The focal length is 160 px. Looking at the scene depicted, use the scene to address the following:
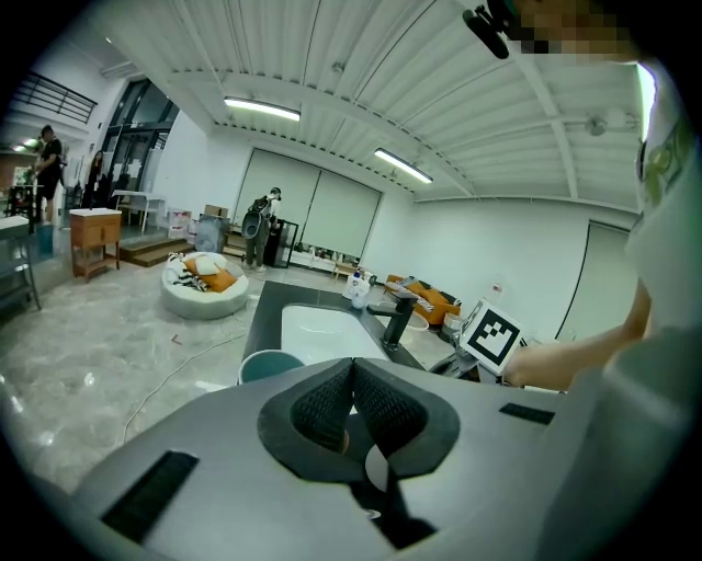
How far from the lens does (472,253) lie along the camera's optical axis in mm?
2871

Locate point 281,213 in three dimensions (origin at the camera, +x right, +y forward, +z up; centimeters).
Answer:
(-170.6, 376.4, 162.6)

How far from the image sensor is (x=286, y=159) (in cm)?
339.5

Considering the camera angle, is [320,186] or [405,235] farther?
[405,235]

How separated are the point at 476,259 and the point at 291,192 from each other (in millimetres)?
4371

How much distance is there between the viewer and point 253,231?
2.535 m

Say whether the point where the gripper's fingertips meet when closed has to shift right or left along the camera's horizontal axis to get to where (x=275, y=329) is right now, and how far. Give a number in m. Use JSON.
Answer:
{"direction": "left", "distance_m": 0.219}

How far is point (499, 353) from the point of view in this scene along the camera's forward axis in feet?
0.495

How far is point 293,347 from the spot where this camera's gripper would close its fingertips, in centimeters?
47.2

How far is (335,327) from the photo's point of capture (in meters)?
0.657

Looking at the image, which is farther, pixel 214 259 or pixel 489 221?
pixel 489 221

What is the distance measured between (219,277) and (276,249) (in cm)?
206.7

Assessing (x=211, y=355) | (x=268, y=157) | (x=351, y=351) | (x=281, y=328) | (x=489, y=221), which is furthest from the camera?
(x=268, y=157)

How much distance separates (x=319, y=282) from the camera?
138.56 inches

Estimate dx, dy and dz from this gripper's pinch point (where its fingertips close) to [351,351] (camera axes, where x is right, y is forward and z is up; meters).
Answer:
(-0.005, 0.486, -0.219)

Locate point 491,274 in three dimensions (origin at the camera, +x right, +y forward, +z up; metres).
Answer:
(2.525, 2.453, 0.080)

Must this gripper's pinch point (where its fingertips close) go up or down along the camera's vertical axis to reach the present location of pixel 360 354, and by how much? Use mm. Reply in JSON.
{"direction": "down", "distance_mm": 215}

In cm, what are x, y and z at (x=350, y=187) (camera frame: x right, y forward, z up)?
(-0.7, 406.4, 240.9)

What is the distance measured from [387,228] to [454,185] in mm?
2091

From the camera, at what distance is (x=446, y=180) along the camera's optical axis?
2988 mm

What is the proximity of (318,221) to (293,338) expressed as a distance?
399.7 cm

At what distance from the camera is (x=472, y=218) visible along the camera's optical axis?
293.4 centimetres

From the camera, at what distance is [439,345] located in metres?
2.326

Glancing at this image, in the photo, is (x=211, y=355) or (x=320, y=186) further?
(x=320, y=186)

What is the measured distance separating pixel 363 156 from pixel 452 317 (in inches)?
149.61

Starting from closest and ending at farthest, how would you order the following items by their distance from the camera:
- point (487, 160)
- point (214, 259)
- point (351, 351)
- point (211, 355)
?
point (351, 351) < point (211, 355) < point (214, 259) < point (487, 160)

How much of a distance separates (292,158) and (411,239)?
3.836m
